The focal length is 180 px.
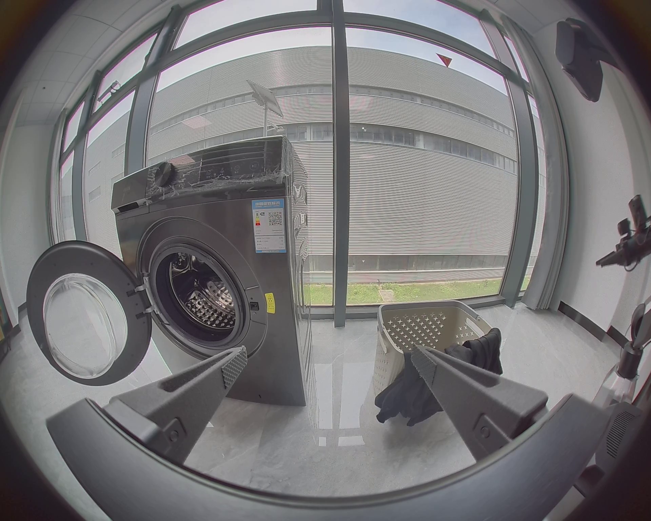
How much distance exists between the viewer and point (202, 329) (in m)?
0.50

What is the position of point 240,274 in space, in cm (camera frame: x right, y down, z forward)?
(-19.6, 3.3, 38.4)

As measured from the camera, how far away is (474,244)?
1019 mm

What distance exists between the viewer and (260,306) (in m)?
0.41

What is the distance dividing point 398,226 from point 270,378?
3.224ft

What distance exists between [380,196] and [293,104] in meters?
0.73

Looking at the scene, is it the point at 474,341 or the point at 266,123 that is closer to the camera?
the point at 474,341

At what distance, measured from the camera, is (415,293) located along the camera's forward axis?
3.699 feet

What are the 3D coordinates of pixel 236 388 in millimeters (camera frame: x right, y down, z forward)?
(-320, 466, 509)

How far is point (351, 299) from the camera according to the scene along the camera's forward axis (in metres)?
1.14

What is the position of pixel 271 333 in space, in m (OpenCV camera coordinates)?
(-0.139, 0.189, 0.424)

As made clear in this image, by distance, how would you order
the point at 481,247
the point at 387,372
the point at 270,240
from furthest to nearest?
the point at 481,247 → the point at 387,372 → the point at 270,240

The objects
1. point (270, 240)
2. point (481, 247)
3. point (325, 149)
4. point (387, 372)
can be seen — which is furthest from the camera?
point (481, 247)

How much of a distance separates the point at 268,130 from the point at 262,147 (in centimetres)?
75.8

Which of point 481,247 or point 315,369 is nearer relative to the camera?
point 315,369

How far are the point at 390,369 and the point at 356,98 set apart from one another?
127.8cm

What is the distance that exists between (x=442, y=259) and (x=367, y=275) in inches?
21.21

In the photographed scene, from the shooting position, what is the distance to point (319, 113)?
2.637 feet

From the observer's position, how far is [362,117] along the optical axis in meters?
0.80

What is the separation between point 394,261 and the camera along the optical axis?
3.497ft

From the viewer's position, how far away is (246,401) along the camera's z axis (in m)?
0.54

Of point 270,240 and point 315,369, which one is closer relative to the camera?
point 270,240

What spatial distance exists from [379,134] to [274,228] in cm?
90.8
